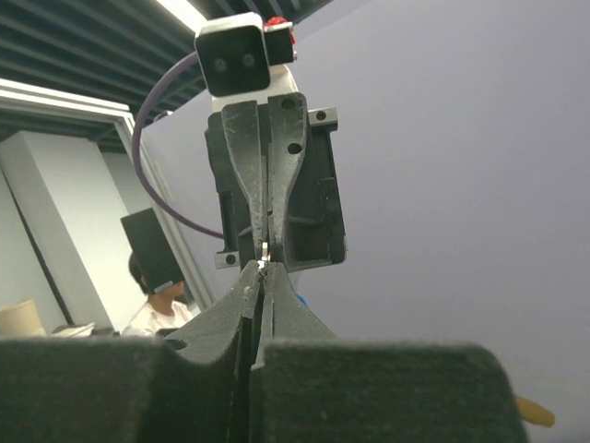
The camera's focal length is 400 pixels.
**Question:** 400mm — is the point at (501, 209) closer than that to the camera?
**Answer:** No

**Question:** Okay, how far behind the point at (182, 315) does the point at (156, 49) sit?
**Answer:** Approximately 1281mm

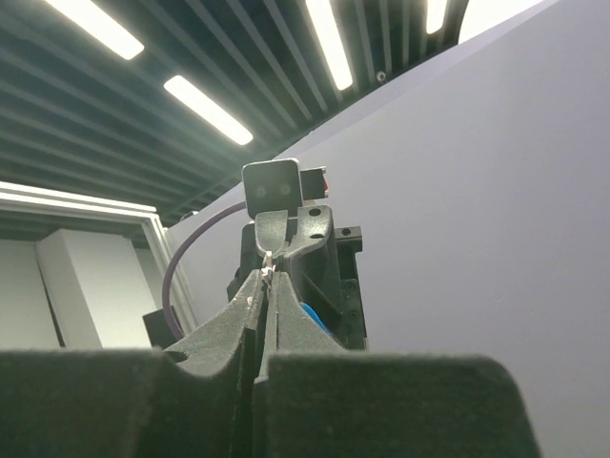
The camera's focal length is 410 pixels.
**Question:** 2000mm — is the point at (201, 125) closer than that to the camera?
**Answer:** No

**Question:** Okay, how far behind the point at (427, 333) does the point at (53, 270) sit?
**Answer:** Approximately 2428mm

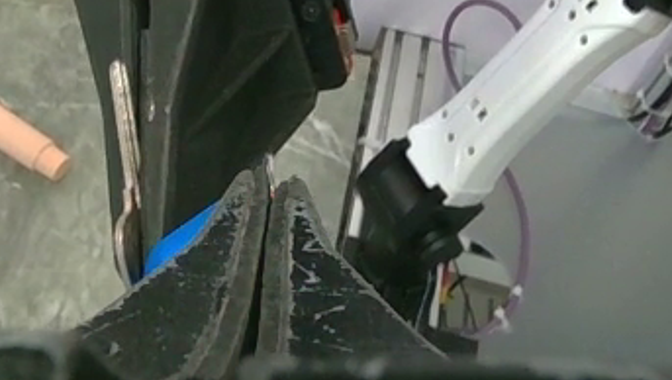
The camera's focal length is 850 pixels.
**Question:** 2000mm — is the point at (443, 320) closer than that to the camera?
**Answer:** Yes

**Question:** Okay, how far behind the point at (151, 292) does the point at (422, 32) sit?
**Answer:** Approximately 825mm

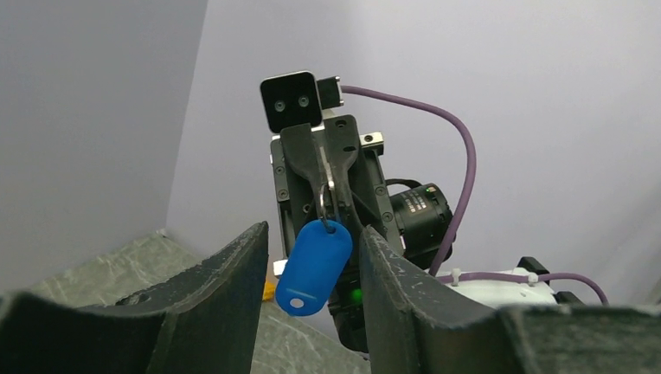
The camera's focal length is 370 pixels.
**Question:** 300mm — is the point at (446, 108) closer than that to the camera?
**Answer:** No

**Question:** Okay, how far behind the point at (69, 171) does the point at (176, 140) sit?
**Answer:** Approximately 230mm

